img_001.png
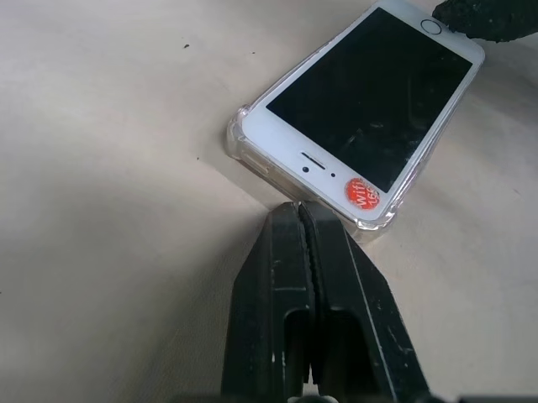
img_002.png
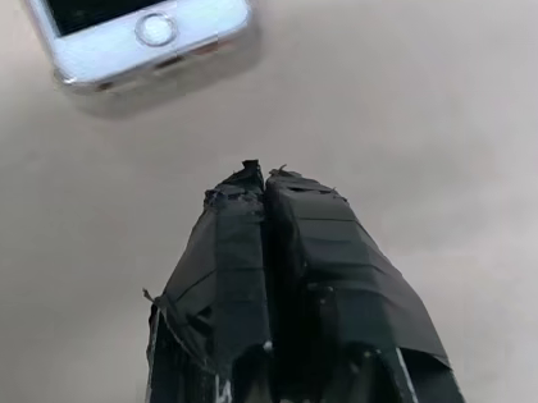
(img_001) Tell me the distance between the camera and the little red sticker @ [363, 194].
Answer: Estimated at 0.105 m.
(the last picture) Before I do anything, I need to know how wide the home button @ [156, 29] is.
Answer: Somewhere near 0.010 m.
